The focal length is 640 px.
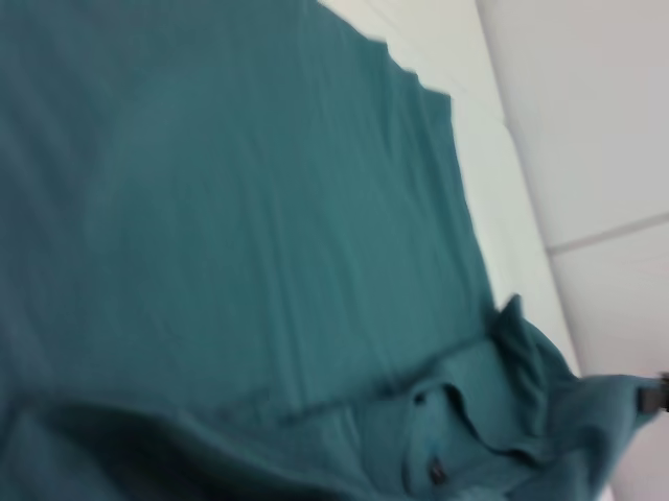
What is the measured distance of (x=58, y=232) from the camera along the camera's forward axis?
22.7 centimetres

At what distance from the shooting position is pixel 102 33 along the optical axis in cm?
27.0

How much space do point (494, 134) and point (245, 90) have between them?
54.2cm

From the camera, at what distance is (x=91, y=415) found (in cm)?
21.5

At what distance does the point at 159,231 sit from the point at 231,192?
6.3 cm

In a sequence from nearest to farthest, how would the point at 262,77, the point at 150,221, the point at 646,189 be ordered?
the point at 150,221 → the point at 262,77 → the point at 646,189

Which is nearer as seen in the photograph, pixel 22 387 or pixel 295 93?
pixel 22 387

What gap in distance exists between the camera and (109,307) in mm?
236

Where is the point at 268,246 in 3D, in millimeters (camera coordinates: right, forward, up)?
(-32, 340, 5)

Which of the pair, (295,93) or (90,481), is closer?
(90,481)

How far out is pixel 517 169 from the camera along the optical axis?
2.901 feet

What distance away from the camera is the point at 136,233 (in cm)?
25.9

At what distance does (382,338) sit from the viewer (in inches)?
16.30

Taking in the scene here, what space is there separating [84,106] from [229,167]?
0.09 meters

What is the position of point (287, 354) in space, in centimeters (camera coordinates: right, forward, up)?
(-2.0, 32.7, -5.1)

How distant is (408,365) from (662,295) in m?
0.54

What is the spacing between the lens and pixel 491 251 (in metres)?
0.67

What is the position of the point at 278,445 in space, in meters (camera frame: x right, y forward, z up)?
(-0.023, 0.295, -0.088)

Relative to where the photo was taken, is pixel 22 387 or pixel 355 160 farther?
pixel 355 160

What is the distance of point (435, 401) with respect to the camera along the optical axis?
0.43m

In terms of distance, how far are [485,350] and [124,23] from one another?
38.3cm

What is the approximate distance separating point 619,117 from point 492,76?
0.18 metres

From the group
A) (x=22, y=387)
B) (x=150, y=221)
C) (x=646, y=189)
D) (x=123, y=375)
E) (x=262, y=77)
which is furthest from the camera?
(x=646, y=189)
